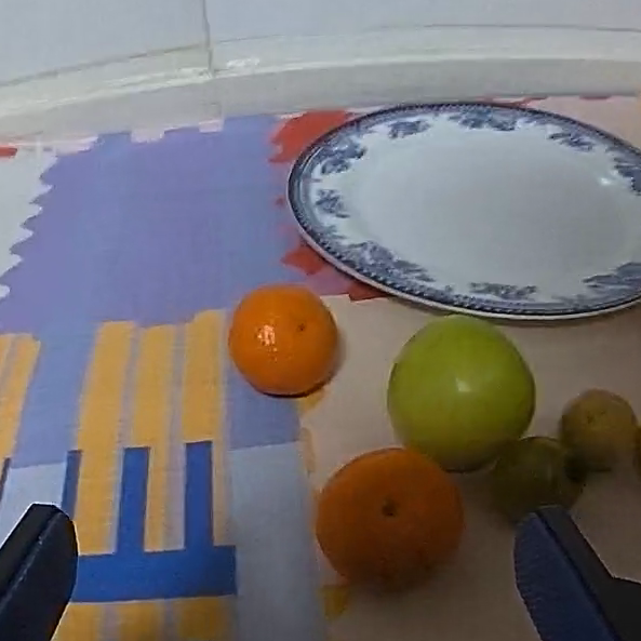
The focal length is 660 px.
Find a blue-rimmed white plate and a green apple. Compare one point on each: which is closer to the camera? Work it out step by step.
Blue-rimmed white plate: at (492, 212), depth: about 32.8 cm
Green apple: at (461, 390), depth: about 19.0 cm
Depths: 19.0 < 32.8
Closer to the camera: green apple
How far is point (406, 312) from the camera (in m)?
0.277
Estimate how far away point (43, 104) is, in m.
0.402
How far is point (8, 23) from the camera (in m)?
0.372
